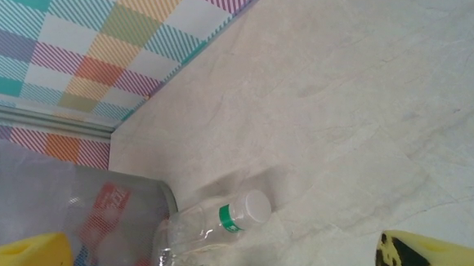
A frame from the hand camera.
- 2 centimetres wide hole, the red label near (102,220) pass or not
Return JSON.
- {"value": false}
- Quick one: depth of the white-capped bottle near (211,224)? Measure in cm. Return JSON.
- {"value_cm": 38.9}
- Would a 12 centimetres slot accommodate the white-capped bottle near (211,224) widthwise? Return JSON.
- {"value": true}
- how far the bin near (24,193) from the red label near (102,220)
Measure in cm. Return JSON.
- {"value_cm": 11.3}
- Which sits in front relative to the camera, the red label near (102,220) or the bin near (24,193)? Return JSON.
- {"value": "bin"}
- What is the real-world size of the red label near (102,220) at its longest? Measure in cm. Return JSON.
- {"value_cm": 10.0}
